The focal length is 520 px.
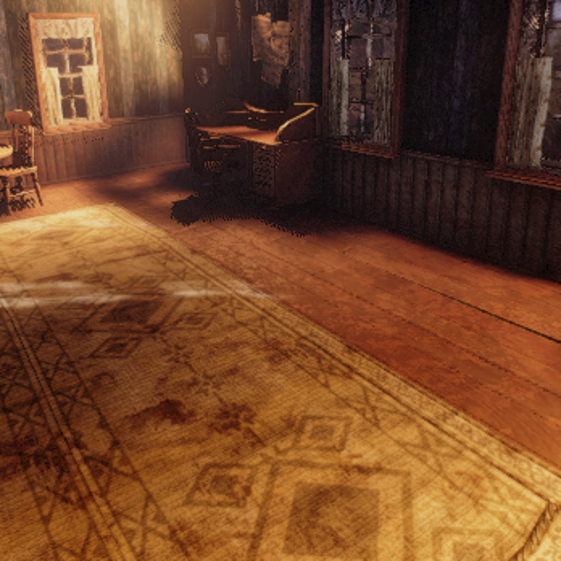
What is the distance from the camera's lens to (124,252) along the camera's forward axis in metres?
4.74

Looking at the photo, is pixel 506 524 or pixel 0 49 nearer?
pixel 506 524

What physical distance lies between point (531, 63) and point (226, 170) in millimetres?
3254

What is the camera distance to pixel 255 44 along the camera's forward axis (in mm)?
6375

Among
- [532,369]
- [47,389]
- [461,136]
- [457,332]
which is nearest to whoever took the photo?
[47,389]

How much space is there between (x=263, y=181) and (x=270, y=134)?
1.97 feet

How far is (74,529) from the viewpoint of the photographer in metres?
2.18

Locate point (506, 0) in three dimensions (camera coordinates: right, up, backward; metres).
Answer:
(1.75, 2.19, -4.01)

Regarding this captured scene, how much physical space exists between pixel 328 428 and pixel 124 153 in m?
6.33

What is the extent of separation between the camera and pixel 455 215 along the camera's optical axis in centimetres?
494

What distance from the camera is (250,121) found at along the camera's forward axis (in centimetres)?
642

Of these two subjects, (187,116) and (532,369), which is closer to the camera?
(532,369)

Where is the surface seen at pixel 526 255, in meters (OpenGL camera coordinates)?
(1.95, 0.26, -4.57)

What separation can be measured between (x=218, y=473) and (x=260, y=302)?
1.62 meters

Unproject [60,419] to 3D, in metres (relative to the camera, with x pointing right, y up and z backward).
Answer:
(-1.16, -0.71, -2.71)

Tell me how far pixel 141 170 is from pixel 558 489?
6981mm

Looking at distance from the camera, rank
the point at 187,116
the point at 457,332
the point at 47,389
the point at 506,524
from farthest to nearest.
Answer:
1. the point at 187,116
2. the point at 457,332
3. the point at 47,389
4. the point at 506,524

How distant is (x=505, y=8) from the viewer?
4040 millimetres

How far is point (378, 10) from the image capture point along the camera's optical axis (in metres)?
4.80

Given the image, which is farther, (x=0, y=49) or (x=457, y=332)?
(x=0, y=49)

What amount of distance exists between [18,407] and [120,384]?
0.55 m

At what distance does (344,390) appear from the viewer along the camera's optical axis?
3.06 m

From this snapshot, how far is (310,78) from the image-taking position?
5832mm
